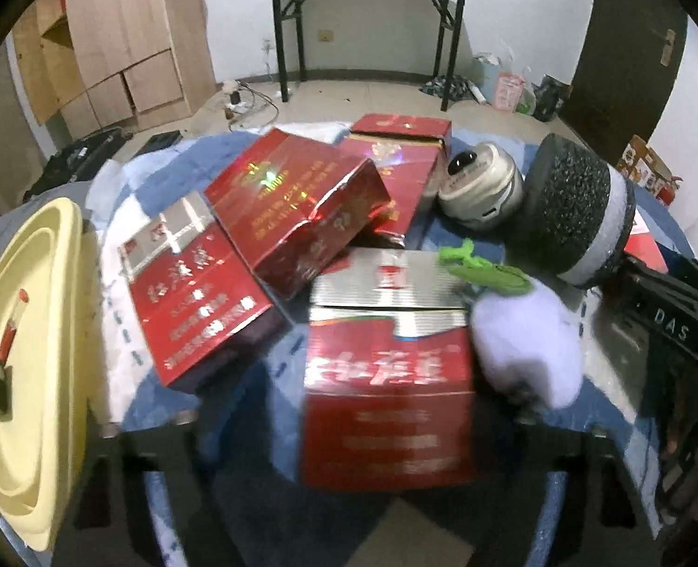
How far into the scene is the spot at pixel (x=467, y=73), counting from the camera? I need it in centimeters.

About 140.3 centimeters.

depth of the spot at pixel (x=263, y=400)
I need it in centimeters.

About 10.8 centimeters.

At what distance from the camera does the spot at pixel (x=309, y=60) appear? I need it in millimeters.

Looks like 1385 millimeters.

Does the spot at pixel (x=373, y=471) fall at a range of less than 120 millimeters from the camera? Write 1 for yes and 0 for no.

1

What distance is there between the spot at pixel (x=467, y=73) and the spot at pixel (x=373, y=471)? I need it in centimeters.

They're about 211.1 centimeters apart.

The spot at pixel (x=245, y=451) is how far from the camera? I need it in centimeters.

It's 9.7 centimeters away.

